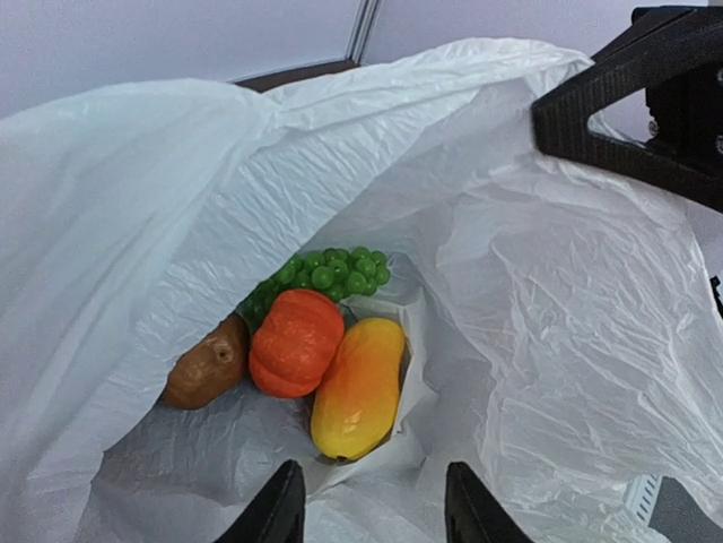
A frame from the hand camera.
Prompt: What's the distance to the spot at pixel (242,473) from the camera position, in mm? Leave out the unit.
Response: 236

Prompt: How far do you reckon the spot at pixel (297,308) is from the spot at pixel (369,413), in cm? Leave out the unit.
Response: 8.8

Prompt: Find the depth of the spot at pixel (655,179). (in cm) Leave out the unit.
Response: 8.9

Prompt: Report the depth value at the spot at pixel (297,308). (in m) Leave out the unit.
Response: 0.254

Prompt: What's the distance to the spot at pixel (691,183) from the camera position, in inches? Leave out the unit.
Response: 3.4

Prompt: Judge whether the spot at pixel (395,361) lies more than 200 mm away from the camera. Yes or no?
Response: Yes

